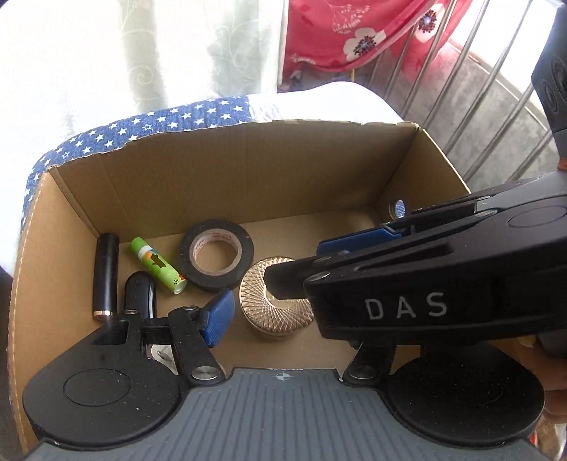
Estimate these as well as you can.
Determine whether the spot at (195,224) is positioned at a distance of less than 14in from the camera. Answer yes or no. Yes.
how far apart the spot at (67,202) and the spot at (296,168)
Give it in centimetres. 19.6cm.
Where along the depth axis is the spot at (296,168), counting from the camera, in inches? 8.3in.
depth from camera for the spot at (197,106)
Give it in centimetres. 33.4cm.
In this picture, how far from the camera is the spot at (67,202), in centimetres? 16.4cm.
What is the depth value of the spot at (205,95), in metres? 0.789m.
